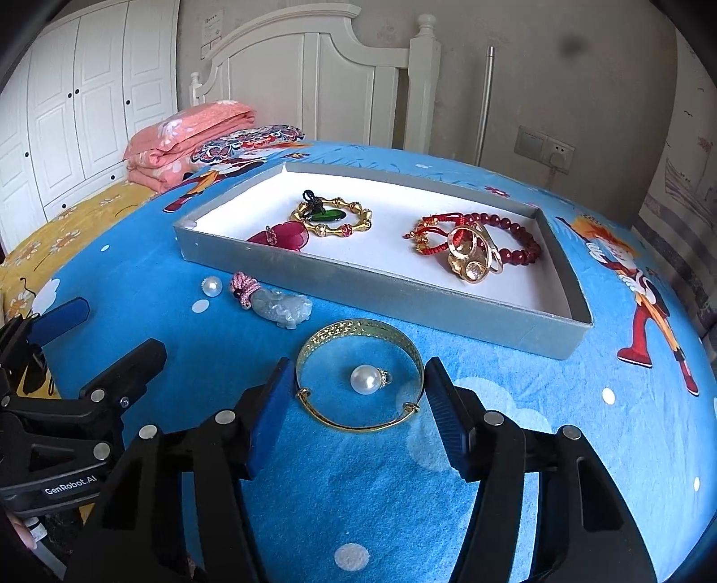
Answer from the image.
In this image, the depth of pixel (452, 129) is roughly 69.4 cm.
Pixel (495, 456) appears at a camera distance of 5.7 cm.
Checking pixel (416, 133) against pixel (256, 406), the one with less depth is pixel (256, 406).
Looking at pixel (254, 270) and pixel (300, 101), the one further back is pixel (300, 101).
